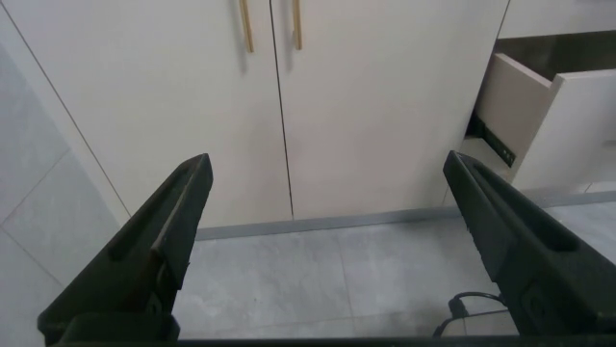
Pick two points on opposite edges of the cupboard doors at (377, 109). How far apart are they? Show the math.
Physical span: about 41.3 cm
Edges: (282, 109), (472, 109)
Span in the image = 472 - 282 = 190 px
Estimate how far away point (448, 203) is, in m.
0.884
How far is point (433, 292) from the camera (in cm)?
81.6
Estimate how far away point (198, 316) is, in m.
0.785
